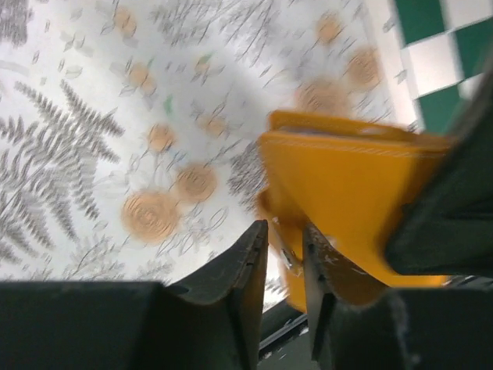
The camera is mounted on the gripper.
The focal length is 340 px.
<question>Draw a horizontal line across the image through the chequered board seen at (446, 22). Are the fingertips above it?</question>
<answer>No.</answer>
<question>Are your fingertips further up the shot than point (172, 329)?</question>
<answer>Yes.</answer>
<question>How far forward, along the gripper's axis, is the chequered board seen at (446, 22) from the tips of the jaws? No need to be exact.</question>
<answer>16 centimetres.</answer>
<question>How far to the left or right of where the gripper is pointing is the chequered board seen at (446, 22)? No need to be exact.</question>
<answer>Right 12 centimetres.</answer>
